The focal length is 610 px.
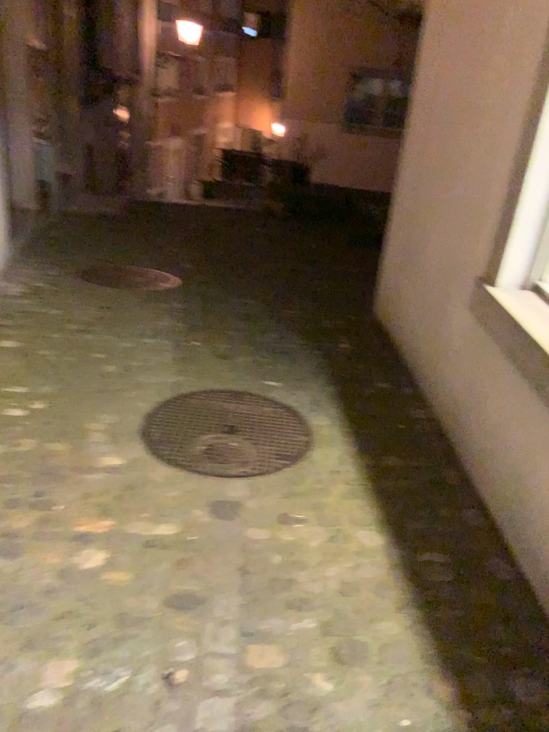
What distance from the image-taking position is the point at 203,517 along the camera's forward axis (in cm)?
198

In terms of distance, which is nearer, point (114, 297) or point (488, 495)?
point (488, 495)

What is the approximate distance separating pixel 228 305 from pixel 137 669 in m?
2.86

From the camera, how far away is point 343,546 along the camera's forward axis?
190 cm

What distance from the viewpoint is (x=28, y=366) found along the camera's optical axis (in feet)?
9.30

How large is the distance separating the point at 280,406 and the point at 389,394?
22.8 inches

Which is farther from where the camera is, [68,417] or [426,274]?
[426,274]

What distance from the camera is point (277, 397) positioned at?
2846 mm

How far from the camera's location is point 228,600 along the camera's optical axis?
64.9 inches

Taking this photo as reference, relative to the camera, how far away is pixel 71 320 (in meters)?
3.46

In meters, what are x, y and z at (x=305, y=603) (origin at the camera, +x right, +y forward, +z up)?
(0.09, 1.66, -0.67)

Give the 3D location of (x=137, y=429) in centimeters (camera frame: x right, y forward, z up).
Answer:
(-55, 244, -29)

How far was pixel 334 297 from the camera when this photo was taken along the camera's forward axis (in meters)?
4.58

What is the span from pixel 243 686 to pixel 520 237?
58.7 inches

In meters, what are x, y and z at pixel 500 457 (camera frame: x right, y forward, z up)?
(0.71, 1.90, -0.31)

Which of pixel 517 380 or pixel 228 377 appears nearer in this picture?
pixel 517 380

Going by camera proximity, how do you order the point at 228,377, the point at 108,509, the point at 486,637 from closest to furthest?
1. the point at 486,637
2. the point at 108,509
3. the point at 228,377

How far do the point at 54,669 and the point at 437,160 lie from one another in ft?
7.98

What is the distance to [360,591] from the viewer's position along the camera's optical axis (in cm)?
172

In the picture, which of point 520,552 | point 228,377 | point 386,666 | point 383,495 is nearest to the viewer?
point 386,666

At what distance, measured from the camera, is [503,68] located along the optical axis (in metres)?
2.08

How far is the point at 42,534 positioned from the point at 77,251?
3.55 m

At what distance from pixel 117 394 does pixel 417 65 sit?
2.28 metres
